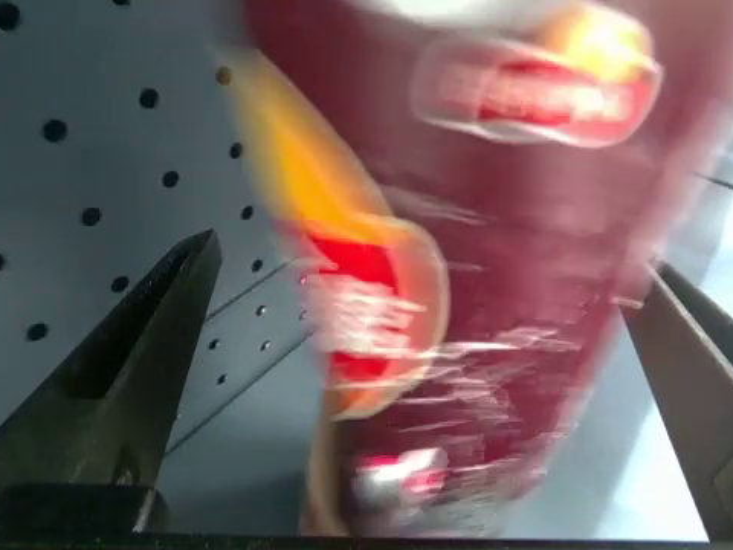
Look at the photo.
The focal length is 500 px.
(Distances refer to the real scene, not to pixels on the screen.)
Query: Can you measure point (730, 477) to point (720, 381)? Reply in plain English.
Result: The actual distance between point (730, 477) and point (720, 381) is close to 1.5 centimeters.
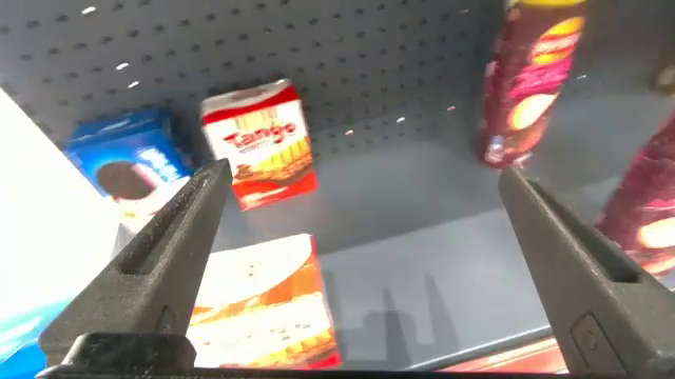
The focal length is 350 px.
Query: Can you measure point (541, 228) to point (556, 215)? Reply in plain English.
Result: The actual distance between point (541, 228) and point (556, 215) is close to 0.5 centimeters.
